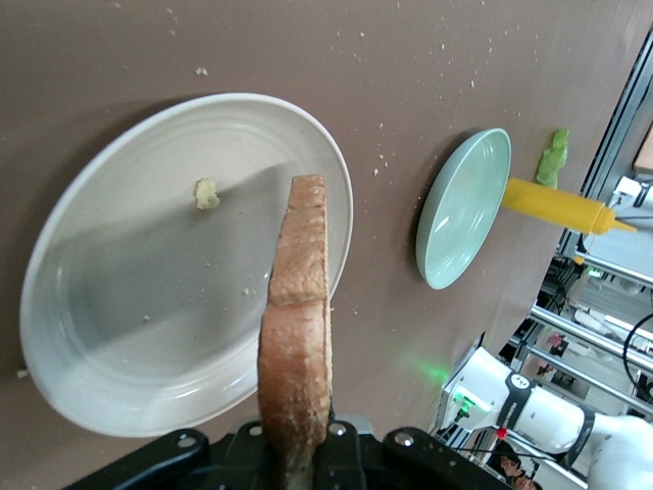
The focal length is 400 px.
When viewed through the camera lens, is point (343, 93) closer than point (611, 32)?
Yes

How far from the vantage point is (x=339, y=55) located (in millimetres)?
249

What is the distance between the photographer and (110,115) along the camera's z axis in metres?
0.167

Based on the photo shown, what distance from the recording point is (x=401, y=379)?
613mm

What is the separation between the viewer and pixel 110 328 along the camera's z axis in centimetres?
19.2

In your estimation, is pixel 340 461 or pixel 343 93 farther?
pixel 343 93

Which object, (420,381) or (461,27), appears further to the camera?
(420,381)

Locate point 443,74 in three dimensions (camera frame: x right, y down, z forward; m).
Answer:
(0.101, -0.157, 0.352)

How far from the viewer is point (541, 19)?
0.467 m

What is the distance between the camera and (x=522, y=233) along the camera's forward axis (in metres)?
0.853

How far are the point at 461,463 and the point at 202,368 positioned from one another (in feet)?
0.617

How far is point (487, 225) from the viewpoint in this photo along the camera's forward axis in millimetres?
545

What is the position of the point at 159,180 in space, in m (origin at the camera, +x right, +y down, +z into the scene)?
(-0.079, -0.032, 0.182)

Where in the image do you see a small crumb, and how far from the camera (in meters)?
[207,194], 0.205 meters

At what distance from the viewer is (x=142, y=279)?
19.5 cm

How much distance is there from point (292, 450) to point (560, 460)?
3.088 ft

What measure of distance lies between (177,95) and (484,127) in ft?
1.266

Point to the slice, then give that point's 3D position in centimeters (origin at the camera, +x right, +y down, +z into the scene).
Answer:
(297, 337), at (-0.9, 2.4, 10.9)

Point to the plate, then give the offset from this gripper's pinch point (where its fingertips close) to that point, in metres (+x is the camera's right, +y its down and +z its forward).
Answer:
[122, 388], offset (-0.098, 0.010, 0.041)

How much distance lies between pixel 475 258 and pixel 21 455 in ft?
2.011
